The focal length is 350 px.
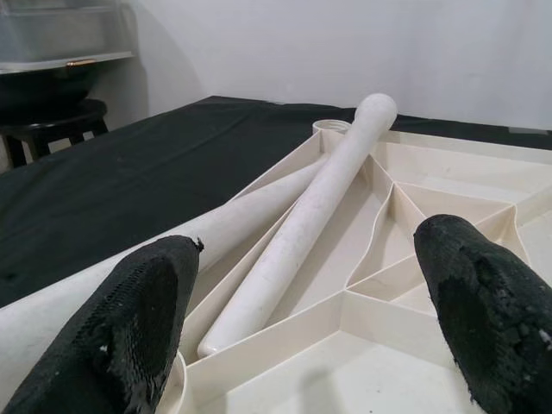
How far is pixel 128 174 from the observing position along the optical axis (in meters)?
0.441

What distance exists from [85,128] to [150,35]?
0.918 feet

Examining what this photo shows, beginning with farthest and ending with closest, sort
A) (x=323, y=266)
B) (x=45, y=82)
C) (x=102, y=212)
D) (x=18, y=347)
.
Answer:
(x=45, y=82)
(x=102, y=212)
(x=323, y=266)
(x=18, y=347)

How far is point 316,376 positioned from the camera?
0.188 m

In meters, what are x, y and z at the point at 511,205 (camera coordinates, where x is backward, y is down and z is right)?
(-0.282, 0.001, 0.190)

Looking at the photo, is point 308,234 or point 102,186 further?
point 102,186

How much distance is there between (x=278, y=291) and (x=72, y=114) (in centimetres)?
84.0

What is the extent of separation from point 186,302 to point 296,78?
29.58 inches

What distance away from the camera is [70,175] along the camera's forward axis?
0.439m

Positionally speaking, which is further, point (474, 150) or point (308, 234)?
point (474, 150)

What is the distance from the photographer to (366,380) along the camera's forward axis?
0.186 m

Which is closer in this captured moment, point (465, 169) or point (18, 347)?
point (18, 347)

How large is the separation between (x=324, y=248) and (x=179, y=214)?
0.520 feet

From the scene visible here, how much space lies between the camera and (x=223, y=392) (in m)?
0.174

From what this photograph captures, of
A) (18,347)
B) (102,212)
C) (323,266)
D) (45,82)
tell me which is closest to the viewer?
(18,347)

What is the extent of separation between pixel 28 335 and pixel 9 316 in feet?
0.044

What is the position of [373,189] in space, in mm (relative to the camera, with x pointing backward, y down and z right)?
(-354, -15, 98)

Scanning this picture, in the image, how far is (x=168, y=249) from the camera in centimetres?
8.6

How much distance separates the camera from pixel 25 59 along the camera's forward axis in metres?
0.732

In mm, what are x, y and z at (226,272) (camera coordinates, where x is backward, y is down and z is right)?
(-256, 50, -37)

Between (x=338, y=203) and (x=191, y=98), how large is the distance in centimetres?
69.2

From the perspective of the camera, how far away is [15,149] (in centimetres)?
84.5

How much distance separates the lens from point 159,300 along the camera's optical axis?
0.249 ft
